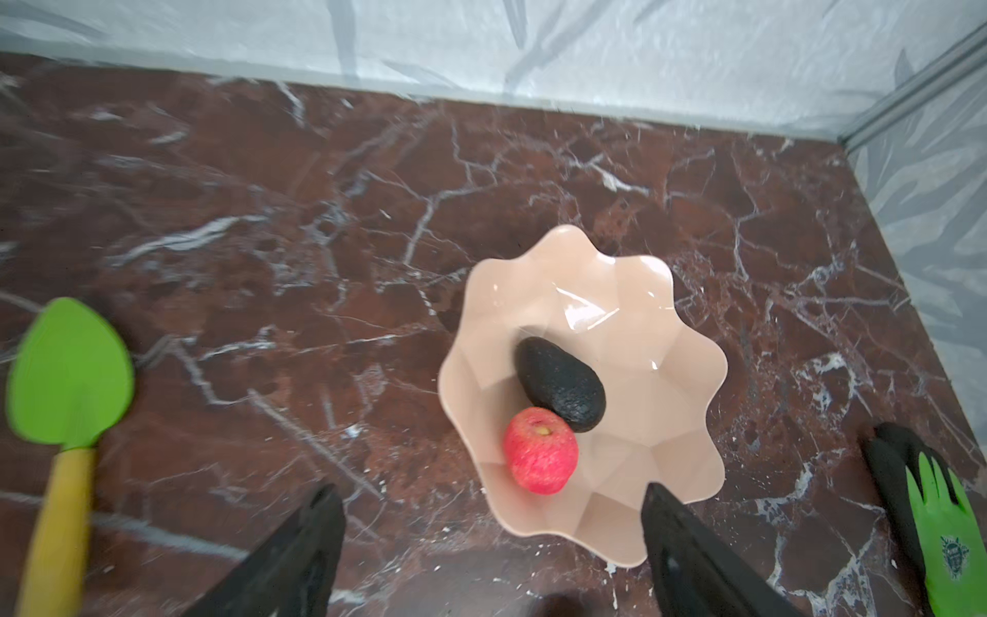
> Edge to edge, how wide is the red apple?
~0.055 metres
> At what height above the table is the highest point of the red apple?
~0.079 metres
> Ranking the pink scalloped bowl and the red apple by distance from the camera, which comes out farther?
the pink scalloped bowl
